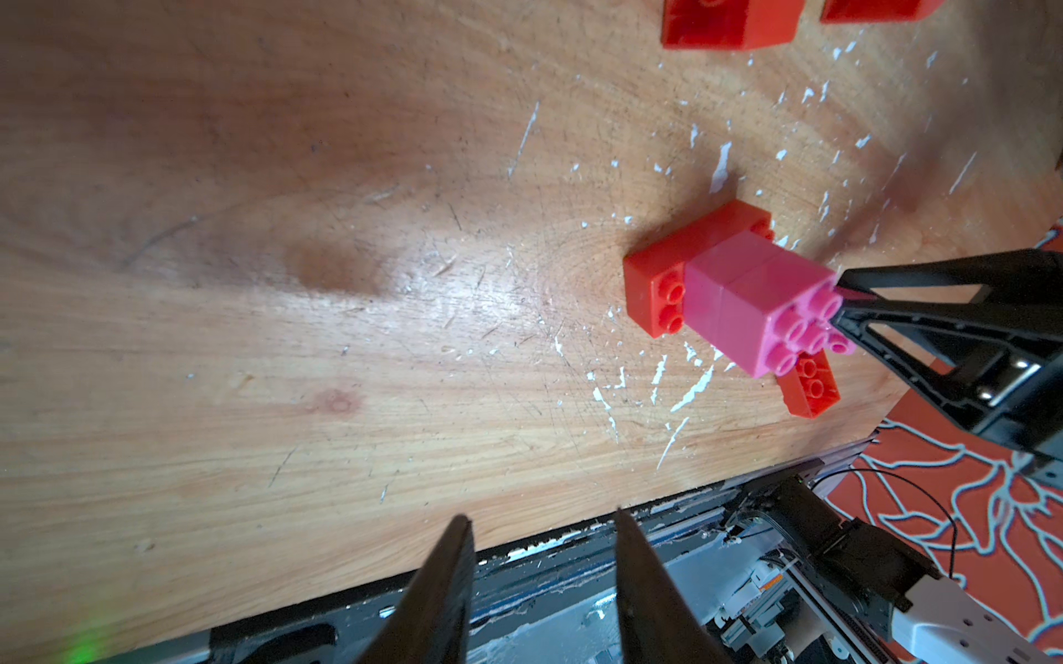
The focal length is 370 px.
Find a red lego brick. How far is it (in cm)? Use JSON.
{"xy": [703, 24], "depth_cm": 10.5}
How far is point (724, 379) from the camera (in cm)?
25.5
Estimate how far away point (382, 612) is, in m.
0.213
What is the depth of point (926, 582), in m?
0.375
